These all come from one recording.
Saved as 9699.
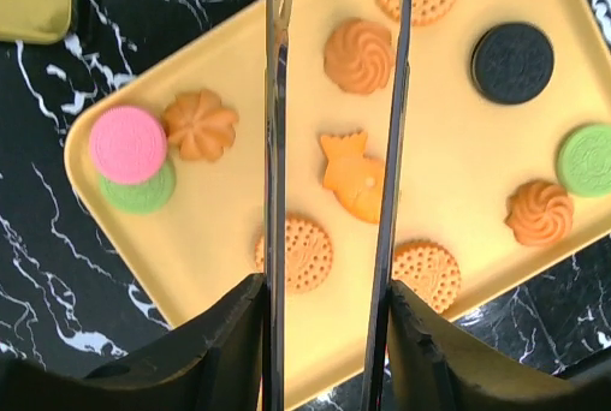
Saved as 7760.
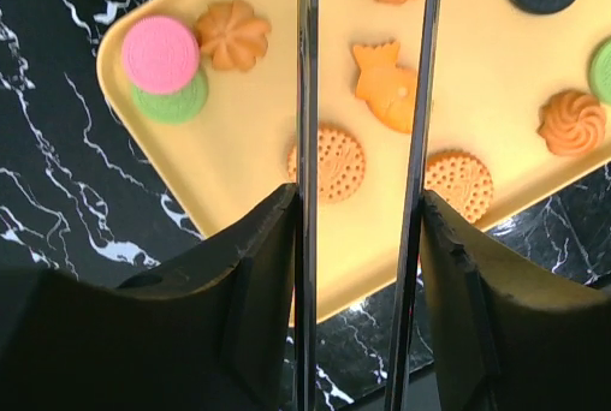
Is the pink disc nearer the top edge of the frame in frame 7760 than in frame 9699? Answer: yes
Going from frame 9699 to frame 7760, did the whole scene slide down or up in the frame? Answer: up
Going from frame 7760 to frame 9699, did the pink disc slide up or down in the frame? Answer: down
